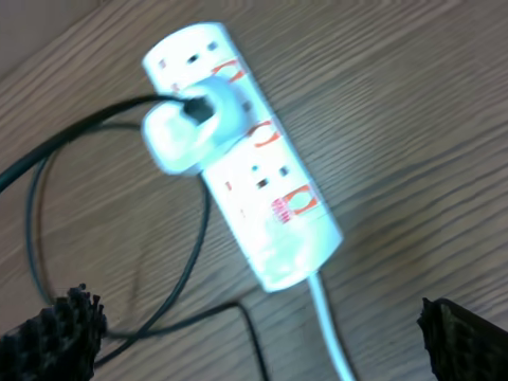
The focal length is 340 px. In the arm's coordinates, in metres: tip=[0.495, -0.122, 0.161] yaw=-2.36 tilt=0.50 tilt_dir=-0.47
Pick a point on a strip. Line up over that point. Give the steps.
Strip: pixel (291, 249)
Going straight down, the gripper lands at: (305, 248)
Error right in the image ~ -0.010 m
Error up in the image ~ 0.000 m
Image right, in the arm's axes = (cos(yaw), sin(yaw)) = (cos(-2.36), sin(-2.36)) = (-0.710, -0.704)
Image up, in the arm's axes = (-sin(yaw), cos(yaw)) = (0.704, -0.710)
Move = error right * image right + error up * image up = -0.010 * (-0.710, -0.704) + 0.000 * (0.704, -0.710) = (0.007, 0.007) m
New position = tip + move = (0.495, -0.122) + (0.007, 0.007) = (0.502, -0.115) m
Length of the move = sqrt(0.007**2 + 0.007**2) = 0.010 m
Lined up to begin with (within 0.02 m)? 0.010 < 0.02, so yes
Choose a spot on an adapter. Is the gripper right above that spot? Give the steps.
Adapter: pixel (182, 132)
Going straight down, the gripper lands at: (305, 248)
Error right in the image ~ -0.079 m
Error up in the image ~ 0.078 m
Image right, in the arm's axes = (cos(yaw), sin(yaw)) = (cos(-2.36), sin(-2.36)) = (-0.710, -0.704)
Image up, in the arm's axes = (-sin(yaw), cos(yaw)) = (0.704, -0.710)
Move = error right * image right + error up * image up = -0.079 * (-0.710, -0.704) + 0.078 * (0.704, -0.710) = (0.111, 0.000) m
New position = tip + move = (0.495, -0.122) + (0.111, 0.000) = (0.606, -0.122) m
Length of the move = sqrt(0.111**2 + 0.000**2) = 0.111 m
Lined up (within 0.02 m)? 0.111 >= 0.02, so no
